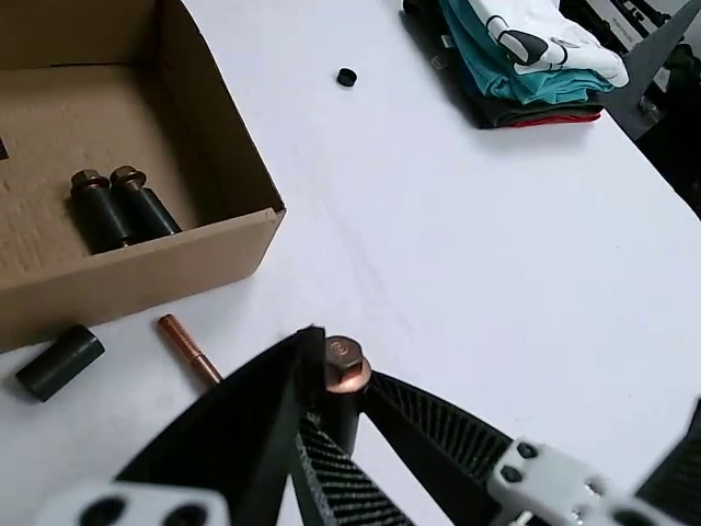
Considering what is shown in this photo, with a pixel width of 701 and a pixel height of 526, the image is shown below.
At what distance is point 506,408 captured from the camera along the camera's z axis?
0.309m

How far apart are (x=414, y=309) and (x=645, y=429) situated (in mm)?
178

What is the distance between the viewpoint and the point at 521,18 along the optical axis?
1.437 feet

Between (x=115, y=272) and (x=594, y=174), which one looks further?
(x=594, y=174)

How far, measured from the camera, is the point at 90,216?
0.268 metres

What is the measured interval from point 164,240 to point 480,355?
208 mm

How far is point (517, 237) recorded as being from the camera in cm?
39.0

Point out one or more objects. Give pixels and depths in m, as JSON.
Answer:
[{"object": "loose copper bolt", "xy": [188, 349], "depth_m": 0.255}, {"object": "box", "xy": [154, 275], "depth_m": 0.236}, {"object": "loose dark sleeve", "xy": [60, 363], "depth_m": 0.226}]

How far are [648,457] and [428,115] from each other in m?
0.304

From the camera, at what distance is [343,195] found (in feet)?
1.155

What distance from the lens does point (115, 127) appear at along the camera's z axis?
0.312 meters

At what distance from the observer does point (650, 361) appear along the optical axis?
0.369 metres

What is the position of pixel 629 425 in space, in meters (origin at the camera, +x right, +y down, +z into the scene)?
(0.187, 0.109, 0.333)

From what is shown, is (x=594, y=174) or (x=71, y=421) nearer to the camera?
(x=71, y=421)

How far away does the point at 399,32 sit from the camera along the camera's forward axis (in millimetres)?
477

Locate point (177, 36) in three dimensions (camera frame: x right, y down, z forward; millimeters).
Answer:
(-107, -141, 309)

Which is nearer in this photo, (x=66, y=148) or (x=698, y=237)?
(x=66, y=148)
